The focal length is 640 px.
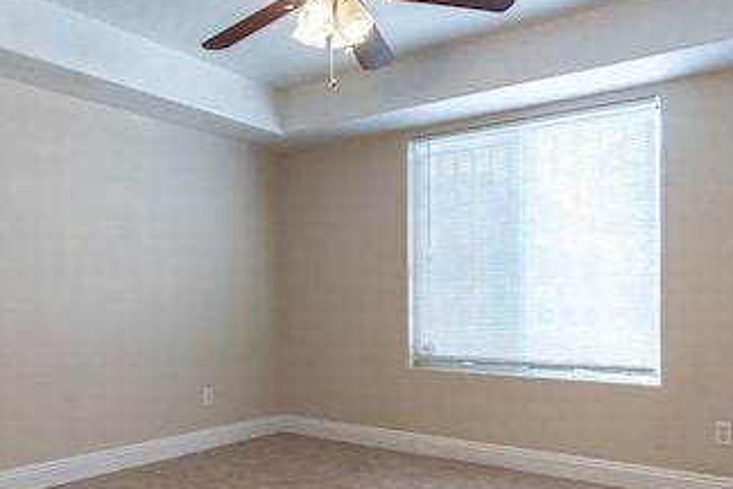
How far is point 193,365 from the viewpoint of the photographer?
4382mm

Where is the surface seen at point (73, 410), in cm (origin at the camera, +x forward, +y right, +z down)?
(364, -175, 99)

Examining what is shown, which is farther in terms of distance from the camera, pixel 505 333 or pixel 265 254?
pixel 265 254

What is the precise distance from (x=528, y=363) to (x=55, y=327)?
2.86 metres

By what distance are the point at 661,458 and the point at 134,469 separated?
3066mm

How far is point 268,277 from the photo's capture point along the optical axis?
5060mm

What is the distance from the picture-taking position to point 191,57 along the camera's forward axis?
3.99 metres

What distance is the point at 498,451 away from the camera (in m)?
4.01

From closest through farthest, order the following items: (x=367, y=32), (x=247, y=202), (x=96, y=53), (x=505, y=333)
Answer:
(x=367, y=32), (x=96, y=53), (x=505, y=333), (x=247, y=202)

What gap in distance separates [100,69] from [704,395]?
3621 mm

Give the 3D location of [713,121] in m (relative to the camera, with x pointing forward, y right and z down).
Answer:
(3.54, 1.78, -0.61)

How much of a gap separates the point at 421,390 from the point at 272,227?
1753 millimetres

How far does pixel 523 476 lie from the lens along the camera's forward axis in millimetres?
3785

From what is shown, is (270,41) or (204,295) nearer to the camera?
(270,41)

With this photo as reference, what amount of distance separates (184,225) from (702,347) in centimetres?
323

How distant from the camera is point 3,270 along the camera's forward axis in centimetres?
339

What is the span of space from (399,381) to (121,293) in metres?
1.98

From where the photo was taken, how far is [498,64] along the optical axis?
12.3ft

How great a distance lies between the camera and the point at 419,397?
14.5 ft

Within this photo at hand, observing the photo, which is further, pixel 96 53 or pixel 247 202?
pixel 247 202

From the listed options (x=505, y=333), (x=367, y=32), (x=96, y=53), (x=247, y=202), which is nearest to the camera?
(x=367, y=32)

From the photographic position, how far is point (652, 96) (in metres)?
3.71

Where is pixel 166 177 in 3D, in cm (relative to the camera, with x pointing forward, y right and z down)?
(431, -136, -43)
